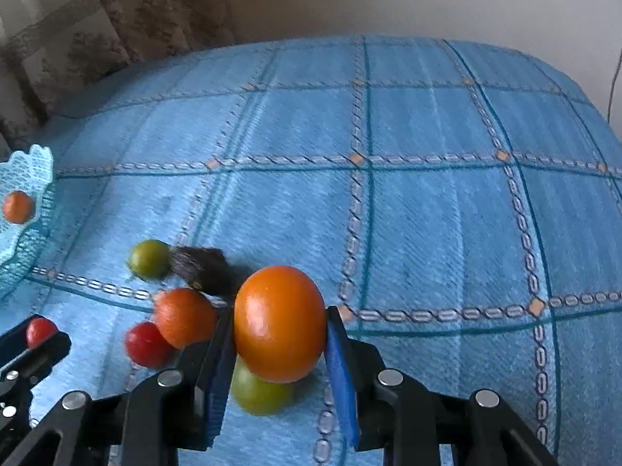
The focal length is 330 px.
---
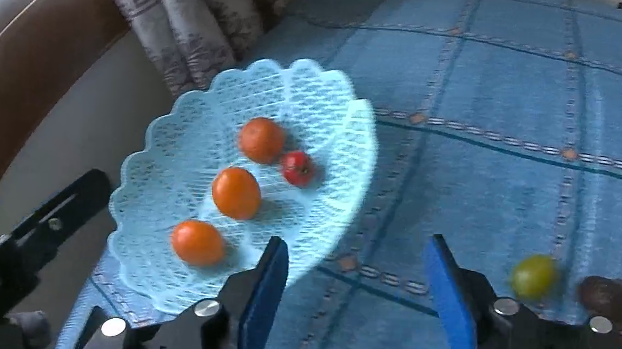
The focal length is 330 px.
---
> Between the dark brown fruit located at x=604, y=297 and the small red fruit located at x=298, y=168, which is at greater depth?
The small red fruit, I'd say.
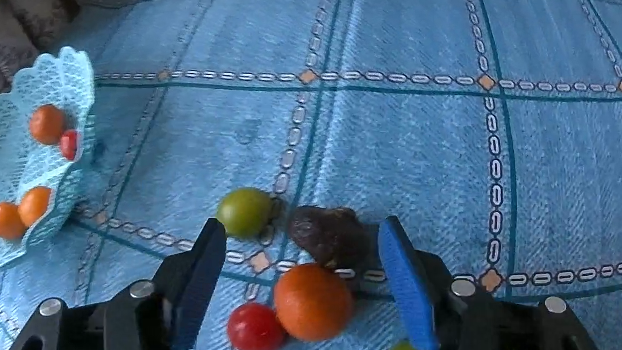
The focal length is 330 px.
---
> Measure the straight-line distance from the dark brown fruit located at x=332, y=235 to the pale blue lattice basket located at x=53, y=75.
Around 304 millimetres, point to point.
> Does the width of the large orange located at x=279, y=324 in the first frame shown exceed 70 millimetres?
No.
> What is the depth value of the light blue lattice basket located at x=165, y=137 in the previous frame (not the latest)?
That's 270 millimetres.
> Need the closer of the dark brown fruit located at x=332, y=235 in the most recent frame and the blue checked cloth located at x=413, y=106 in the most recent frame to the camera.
The dark brown fruit is nearer.
